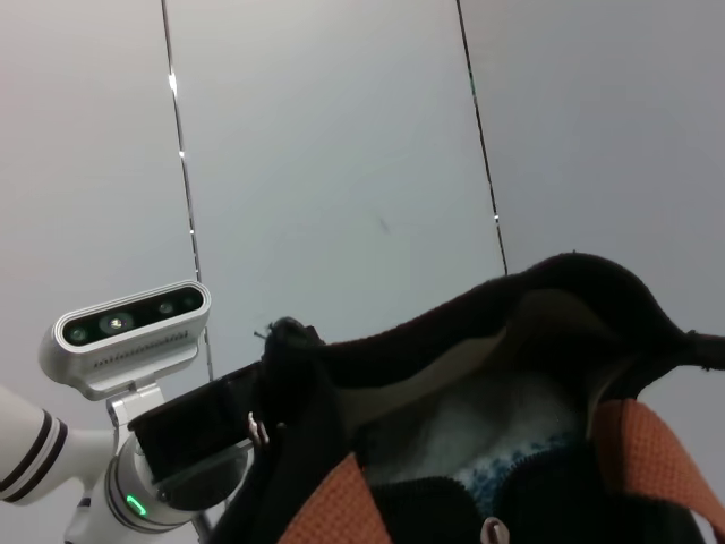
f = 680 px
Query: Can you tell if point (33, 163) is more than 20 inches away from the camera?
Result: Yep.
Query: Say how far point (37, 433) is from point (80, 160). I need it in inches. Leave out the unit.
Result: 17
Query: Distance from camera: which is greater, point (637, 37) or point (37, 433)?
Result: point (637, 37)
